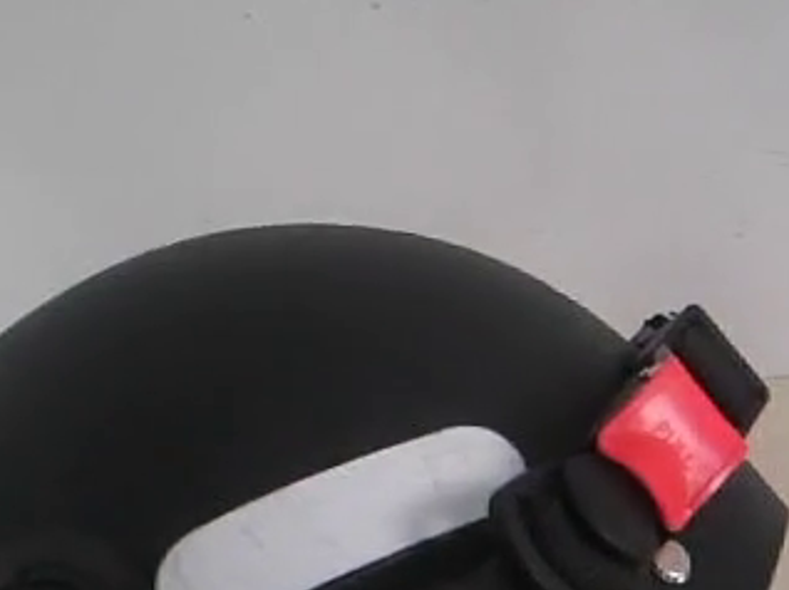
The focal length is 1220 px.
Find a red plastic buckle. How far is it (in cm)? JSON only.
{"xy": [668, 437], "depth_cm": 21.4}
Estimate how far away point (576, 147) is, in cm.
66.1
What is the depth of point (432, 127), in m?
0.674
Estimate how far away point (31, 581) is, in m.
0.189
